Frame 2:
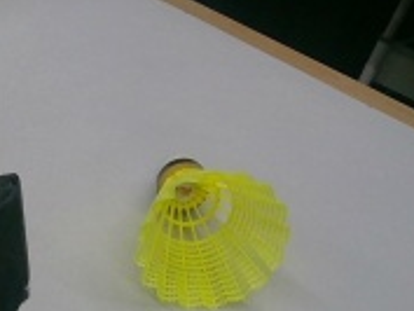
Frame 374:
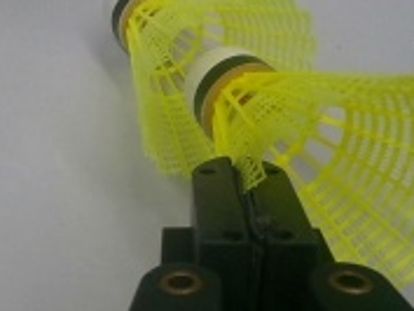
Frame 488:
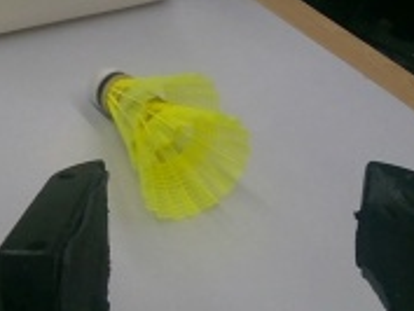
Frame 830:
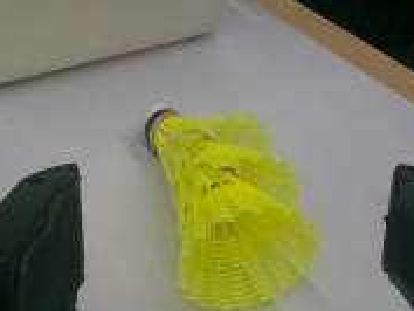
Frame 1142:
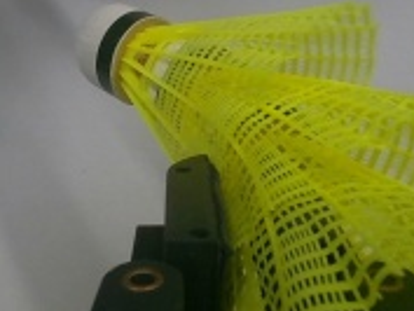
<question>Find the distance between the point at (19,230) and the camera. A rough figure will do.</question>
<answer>~190 millimetres</answer>
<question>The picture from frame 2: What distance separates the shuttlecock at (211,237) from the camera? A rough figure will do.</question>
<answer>~238 millimetres</answer>
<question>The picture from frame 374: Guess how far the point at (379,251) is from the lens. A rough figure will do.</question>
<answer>~151 millimetres</answer>
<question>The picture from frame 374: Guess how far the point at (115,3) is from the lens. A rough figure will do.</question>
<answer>~190 millimetres</answer>
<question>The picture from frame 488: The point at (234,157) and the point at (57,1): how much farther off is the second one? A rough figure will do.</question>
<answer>~70 millimetres</answer>
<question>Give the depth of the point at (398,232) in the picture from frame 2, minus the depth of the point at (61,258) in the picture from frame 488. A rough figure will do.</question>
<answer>236 millimetres</answer>
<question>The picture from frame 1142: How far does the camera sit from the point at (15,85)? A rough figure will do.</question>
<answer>~238 millimetres</answer>
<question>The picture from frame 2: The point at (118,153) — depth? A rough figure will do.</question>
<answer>~287 millimetres</answer>
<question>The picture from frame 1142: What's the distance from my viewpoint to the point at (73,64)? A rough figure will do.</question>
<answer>~253 millimetres</answer>
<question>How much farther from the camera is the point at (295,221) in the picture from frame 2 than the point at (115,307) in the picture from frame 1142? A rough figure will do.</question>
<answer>218 millimetres</answer>
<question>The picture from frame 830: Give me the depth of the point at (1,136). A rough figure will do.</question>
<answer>~293 millimetres</answer>
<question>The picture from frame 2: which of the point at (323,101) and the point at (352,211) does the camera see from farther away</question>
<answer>The point at (323,101)</answer>
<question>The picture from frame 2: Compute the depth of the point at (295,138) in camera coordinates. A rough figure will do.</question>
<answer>~358 millimetres</answer>
